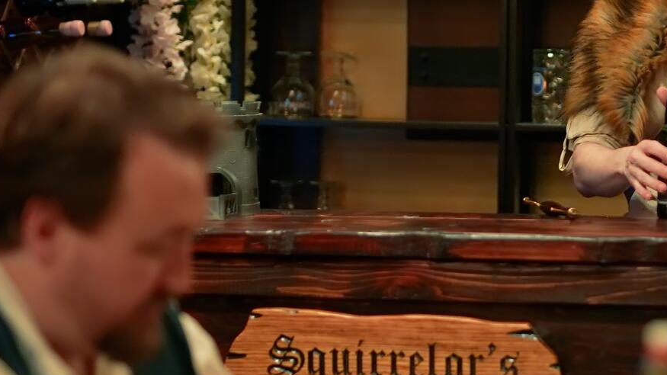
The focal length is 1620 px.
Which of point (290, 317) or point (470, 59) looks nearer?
point (290, 317)

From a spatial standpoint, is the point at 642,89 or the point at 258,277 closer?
the point at 258,277

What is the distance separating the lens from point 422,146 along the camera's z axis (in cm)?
572

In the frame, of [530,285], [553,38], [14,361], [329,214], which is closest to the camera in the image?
[14,361]

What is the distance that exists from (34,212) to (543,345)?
151cm

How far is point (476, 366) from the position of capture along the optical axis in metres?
3.02

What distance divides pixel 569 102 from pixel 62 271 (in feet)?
8.59

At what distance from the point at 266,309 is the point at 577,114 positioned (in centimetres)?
130

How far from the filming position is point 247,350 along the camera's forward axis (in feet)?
10.3

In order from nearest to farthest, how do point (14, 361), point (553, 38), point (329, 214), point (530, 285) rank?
point (14, 361) < point (530, 285) < point (329, 214) < point (553, 38)

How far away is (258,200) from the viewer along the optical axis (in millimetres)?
5381

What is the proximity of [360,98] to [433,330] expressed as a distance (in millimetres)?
2774

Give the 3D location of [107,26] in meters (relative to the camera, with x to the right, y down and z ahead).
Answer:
(-0.63, -0.45, 4.61)

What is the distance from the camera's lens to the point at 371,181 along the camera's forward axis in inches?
228

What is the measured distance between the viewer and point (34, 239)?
66.6 inches

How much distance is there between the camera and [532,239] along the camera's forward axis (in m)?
3.01

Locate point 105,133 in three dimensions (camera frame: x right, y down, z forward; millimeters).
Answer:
(-227, -54, 1652)

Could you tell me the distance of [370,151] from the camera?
19.0 feet

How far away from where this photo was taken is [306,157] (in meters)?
5.81

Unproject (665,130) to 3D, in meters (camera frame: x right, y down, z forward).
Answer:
(0.78, -0.13, 3.75)

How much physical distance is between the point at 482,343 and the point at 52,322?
145cm

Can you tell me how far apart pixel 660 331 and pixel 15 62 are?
4036 millimetres
